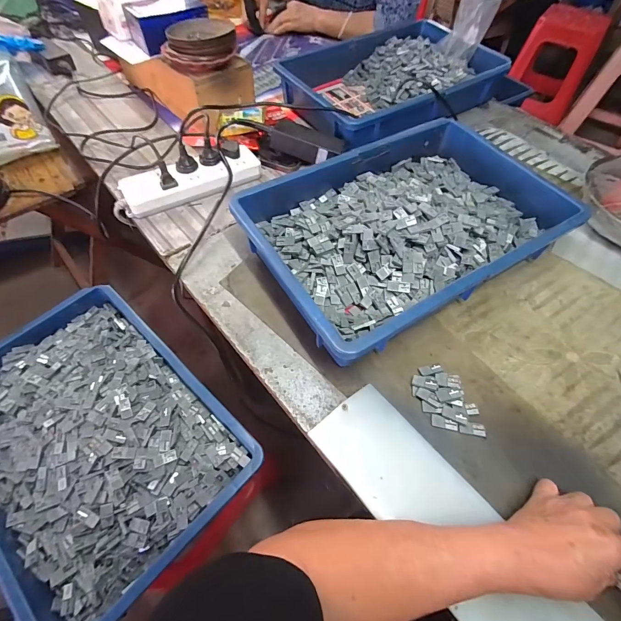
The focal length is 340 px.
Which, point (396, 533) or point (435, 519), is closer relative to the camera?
point (396, 533)

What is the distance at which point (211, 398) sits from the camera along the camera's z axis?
20.20 inches

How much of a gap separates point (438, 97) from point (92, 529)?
89.7 centimetres

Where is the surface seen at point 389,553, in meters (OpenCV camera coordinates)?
(0.063, 0.194, 0.273)

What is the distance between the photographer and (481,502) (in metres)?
0.338

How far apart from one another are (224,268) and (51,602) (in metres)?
0.458

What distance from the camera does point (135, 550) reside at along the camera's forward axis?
42.6 cm

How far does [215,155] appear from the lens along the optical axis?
0.603 metres

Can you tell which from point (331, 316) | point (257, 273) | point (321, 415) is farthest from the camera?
point (257, 273)

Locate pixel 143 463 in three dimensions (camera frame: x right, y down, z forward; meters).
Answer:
(-0.226, 0.208, 0.461)

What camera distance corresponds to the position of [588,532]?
0.279m

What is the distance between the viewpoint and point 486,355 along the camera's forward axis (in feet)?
1.437

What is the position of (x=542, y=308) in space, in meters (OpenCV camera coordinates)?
(0.324, -0.003, 0.476)

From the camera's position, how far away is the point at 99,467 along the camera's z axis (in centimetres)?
45.6

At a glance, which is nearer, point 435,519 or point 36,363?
point 435,519

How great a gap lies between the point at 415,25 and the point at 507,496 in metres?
1.060

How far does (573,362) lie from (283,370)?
1.212 ft

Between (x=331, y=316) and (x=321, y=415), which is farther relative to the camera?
(x=331, y=316)

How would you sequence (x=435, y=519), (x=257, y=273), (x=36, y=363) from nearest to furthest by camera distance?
(x=435, y=519)
(x=257, y=273)
(x=36, y=363)

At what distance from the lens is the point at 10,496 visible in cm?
46.0

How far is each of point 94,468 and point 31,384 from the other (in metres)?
0.194

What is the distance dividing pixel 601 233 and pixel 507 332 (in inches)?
9.69

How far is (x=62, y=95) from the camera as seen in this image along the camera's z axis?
31.20 inches
